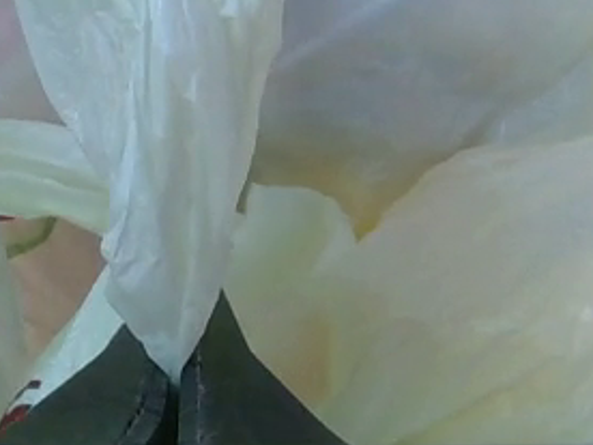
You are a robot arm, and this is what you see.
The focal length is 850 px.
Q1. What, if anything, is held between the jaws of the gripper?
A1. Thin white plastic material.

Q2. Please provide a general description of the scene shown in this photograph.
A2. Thin, translucent white plastic fills most of the view, with some areas tinted yellow. Two dark gripper fingers at the bottom meet at a gathered fold of the plastic. Small red markings and a patch of pinkish-brown are visible towards the left.

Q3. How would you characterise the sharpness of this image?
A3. Soft and somewhat blurry.

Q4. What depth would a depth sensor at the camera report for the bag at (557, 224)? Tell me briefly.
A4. About 0.245 meters.

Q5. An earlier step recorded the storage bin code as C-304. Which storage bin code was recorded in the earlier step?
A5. The recorded storage bin code was C-304.

